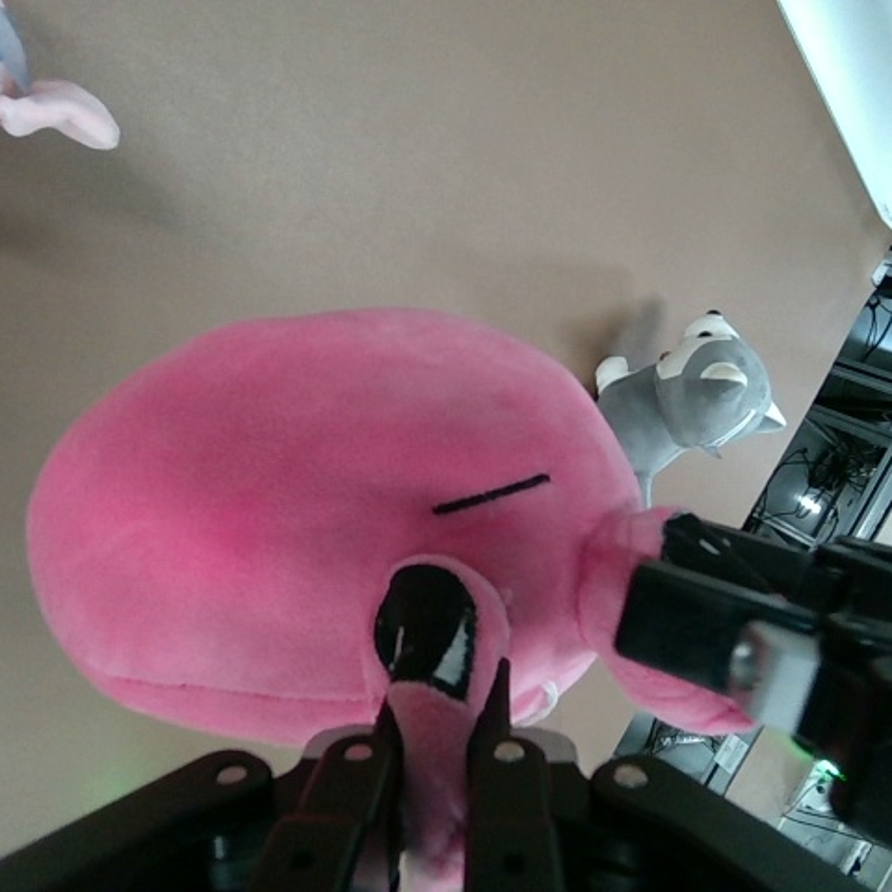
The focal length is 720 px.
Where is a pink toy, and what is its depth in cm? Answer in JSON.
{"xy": [236, 515], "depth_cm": 17.5}
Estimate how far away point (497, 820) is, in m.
0.09
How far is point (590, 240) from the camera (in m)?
0.66
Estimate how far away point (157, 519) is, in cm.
17.5
